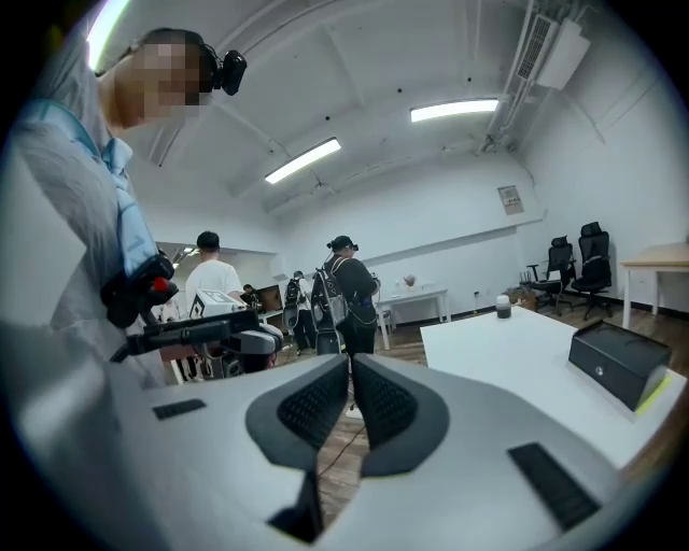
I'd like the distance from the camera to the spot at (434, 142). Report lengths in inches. ~85.1 inches
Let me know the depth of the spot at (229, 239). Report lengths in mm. ~2546 millimeters
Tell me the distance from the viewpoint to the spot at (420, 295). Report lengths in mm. ~2077 millimeters
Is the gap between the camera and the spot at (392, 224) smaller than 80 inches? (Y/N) N
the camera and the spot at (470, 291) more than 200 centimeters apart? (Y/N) Y
